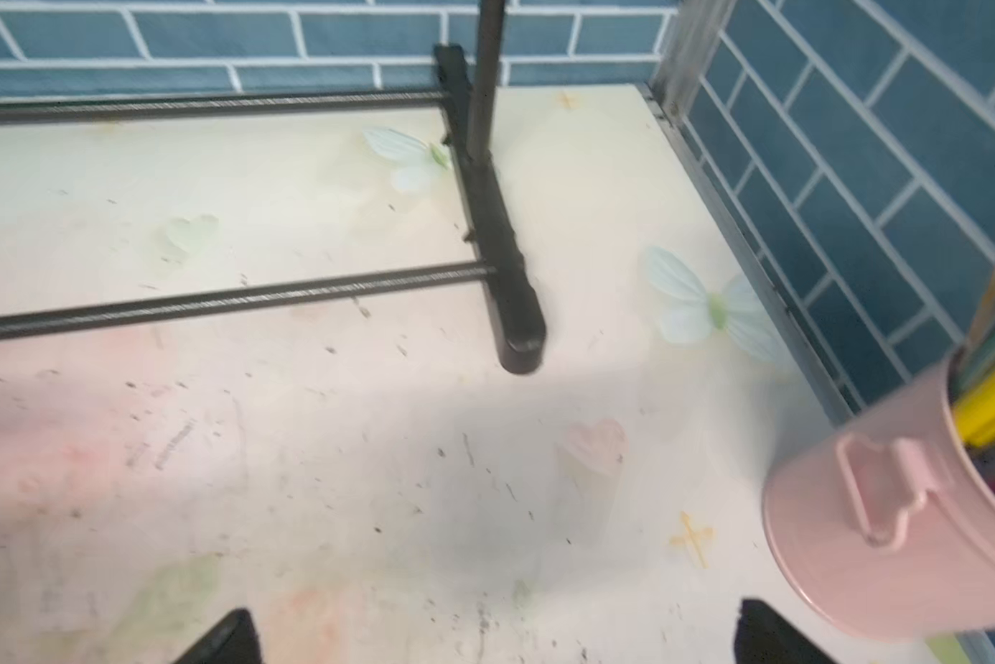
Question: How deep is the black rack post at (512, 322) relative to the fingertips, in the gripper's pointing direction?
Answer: 0.205 meters

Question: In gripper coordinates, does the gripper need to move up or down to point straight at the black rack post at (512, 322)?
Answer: Down

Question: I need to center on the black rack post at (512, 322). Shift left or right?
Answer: Right

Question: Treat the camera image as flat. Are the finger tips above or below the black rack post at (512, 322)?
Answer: Below

